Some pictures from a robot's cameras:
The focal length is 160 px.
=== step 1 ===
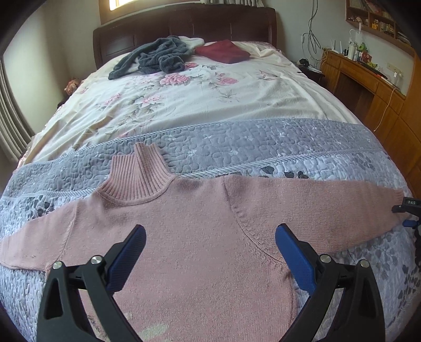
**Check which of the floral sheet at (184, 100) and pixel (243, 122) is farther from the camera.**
floral sheet at (184, 100)

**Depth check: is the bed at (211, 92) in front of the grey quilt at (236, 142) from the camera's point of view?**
No.

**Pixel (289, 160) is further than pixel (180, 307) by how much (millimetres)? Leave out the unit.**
141

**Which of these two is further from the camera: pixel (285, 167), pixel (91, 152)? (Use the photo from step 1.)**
pixel (91, 152)

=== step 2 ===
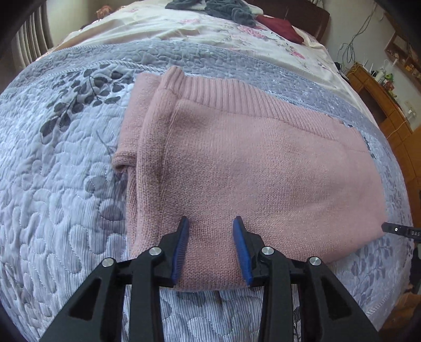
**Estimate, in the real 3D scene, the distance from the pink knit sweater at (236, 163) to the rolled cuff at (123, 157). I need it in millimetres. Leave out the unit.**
100

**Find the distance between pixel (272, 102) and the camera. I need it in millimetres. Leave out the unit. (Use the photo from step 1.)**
462

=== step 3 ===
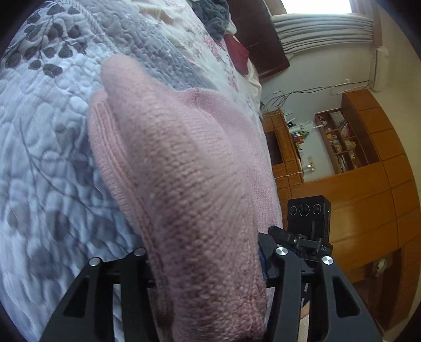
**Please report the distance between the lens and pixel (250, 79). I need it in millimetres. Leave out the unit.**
1174

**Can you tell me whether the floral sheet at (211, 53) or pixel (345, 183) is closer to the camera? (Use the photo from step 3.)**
floral sheet at (211, 53)

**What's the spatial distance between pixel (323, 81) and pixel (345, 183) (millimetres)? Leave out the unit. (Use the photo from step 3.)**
1444

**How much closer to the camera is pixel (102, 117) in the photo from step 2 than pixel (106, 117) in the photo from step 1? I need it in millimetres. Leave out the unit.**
321

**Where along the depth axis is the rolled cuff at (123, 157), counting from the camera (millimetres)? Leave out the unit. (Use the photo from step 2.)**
120

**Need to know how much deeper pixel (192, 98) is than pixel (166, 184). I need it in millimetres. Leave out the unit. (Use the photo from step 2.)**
49

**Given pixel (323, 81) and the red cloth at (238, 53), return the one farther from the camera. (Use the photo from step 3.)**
pixel (323, 81)

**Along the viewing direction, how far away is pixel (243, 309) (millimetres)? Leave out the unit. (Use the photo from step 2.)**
99

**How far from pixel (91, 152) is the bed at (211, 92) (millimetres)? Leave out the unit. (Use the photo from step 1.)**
453

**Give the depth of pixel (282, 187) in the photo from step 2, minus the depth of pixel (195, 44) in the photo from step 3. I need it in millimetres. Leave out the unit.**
-285

